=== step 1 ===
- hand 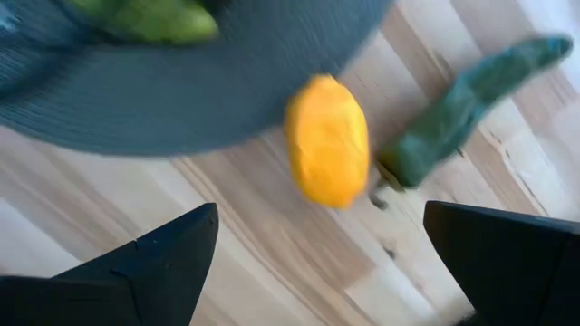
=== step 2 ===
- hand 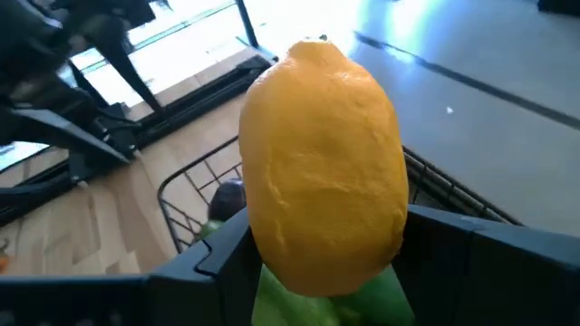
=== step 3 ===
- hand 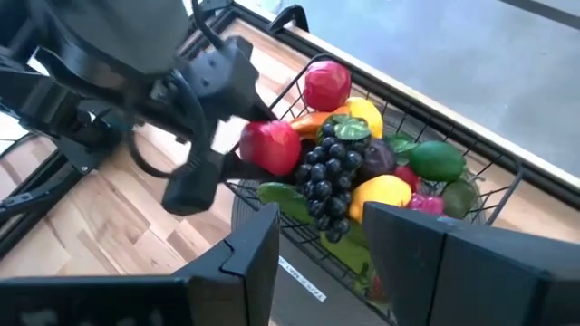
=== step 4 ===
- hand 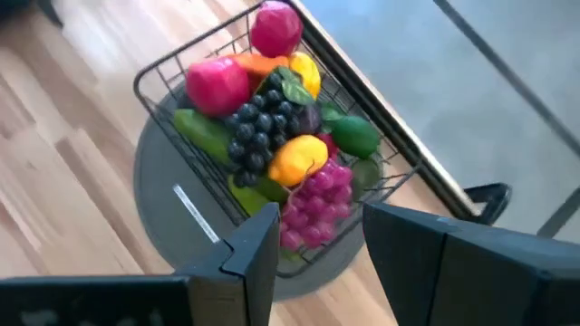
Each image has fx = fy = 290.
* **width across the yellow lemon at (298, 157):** 4.1 cm
